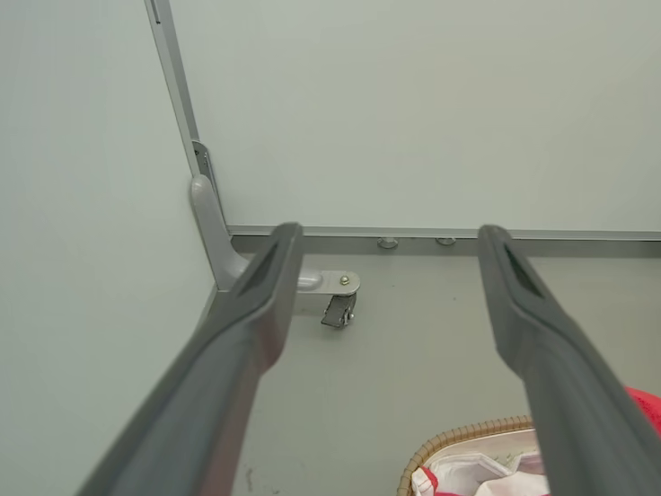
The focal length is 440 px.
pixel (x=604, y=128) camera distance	58.7 cm.
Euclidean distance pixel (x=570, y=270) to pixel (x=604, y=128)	27.0 cm.
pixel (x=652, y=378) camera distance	58.0 cm.
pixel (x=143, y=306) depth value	46.5 cm.
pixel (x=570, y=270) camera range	74.8 cm.
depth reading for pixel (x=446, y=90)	57.2 cm.
